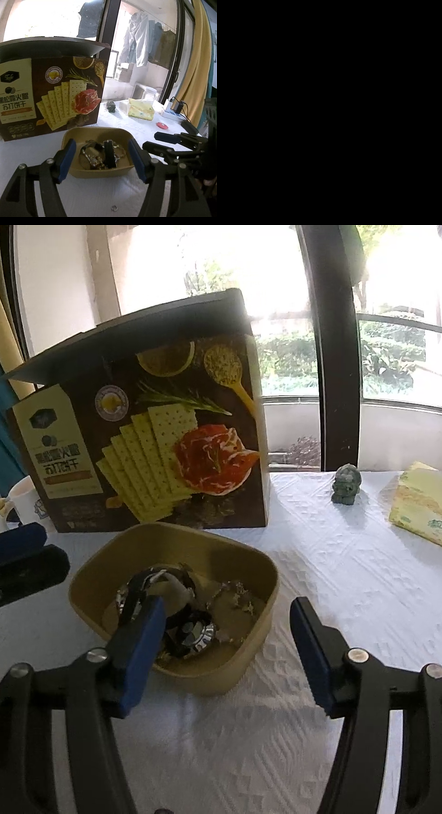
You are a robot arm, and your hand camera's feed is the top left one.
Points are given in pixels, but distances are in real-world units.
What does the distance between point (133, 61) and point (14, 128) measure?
1582 mm

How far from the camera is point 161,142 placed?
1.057 ft

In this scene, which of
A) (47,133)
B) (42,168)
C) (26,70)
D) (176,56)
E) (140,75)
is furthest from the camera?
(140,75)

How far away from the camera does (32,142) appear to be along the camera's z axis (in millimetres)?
211

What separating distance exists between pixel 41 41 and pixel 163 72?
2.17m

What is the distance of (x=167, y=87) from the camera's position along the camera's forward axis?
3.153 feet

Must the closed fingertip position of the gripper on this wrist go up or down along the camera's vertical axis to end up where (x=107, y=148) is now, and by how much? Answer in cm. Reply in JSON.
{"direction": "down", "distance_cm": 3.1}

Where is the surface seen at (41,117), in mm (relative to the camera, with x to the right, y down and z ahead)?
(-171, 22, 224)

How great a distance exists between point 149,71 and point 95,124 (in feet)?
7.56

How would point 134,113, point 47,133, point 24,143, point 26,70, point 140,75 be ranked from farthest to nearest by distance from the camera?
point 140,75
point 134,113
point 47,133
point 24,143
point 26,70

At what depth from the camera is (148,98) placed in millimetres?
491

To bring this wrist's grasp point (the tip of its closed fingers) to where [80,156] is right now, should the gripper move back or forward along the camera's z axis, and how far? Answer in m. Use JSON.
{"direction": "forward", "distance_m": 0.064}

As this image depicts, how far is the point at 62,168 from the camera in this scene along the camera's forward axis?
66 mm

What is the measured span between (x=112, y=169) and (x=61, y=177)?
12.0 cm

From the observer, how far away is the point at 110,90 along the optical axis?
2.27m

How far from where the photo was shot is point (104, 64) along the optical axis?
261mm

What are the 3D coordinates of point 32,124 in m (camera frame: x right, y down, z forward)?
(-0.198, 0.040, 0.214)

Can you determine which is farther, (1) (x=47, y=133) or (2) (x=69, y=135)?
(1) (x=47, y=133)

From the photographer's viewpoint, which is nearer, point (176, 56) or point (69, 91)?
point (69, 91)

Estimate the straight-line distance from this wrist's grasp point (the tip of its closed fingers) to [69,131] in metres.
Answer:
0.12

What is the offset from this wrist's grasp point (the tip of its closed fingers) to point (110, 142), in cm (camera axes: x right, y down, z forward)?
(1.4, 2.4, 5.9)

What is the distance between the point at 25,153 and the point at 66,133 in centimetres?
13.3

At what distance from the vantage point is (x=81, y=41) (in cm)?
18.9

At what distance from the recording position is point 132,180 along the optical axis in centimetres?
19.1

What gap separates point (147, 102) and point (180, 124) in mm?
251

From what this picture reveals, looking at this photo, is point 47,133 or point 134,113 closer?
point 47,133

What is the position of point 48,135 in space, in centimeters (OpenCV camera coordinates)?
(-17.2, 7.8, 25.4)
